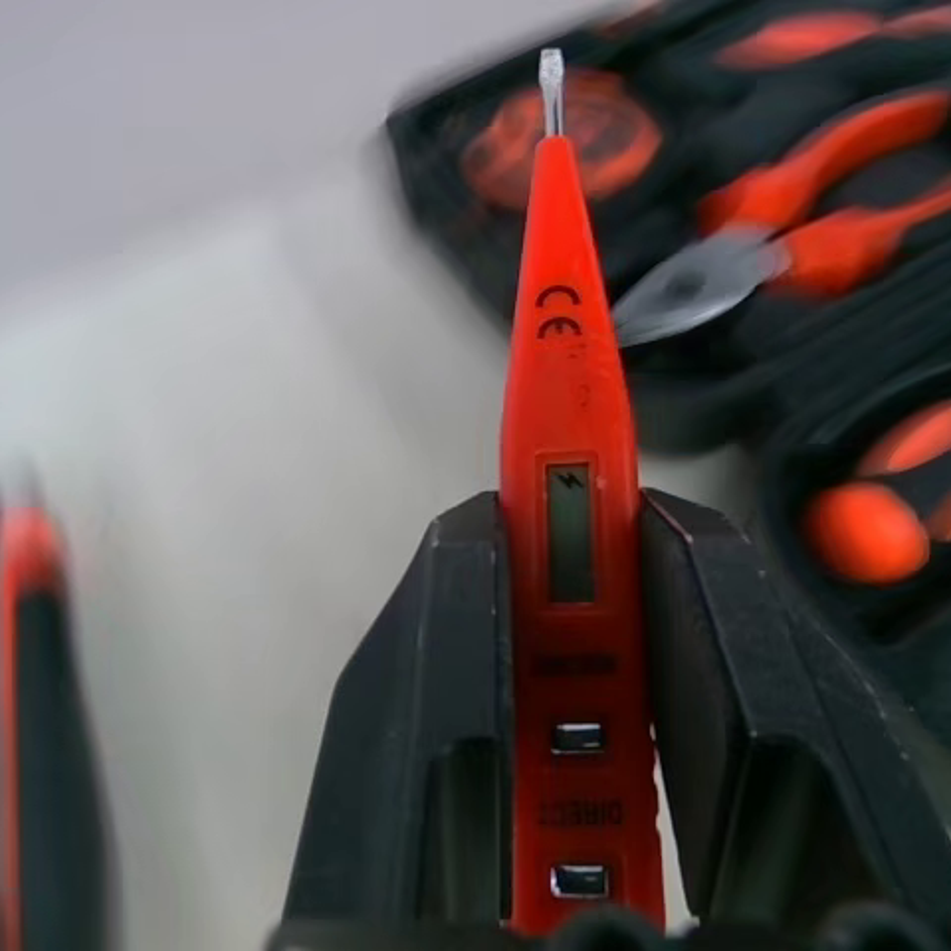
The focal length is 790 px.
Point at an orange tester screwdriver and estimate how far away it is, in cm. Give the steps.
Location: (569, 498)
Edges: (500, 493), (636, 489)
Size in pixels = √((636 - 500)² + (493 - 489)²) = 136 px
True size ≈ 1.5 cm
Distance = focal length · true size / size in pixels = 790 · 1.5 / 136 = 8.7 cm
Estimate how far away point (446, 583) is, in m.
0.074
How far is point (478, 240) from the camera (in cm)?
18.2
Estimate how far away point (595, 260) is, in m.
0.098
